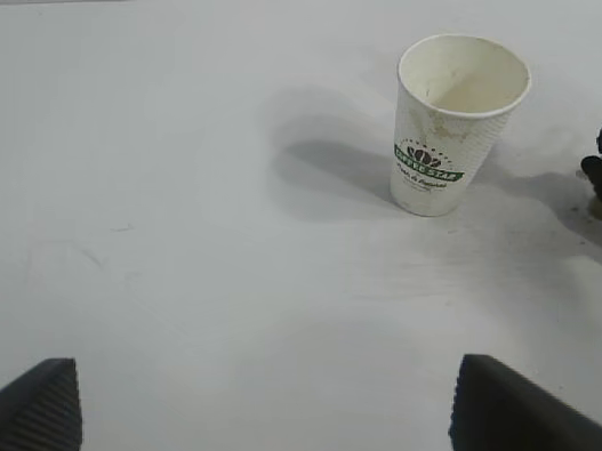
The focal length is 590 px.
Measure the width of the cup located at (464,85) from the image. approximately 7.4 cm
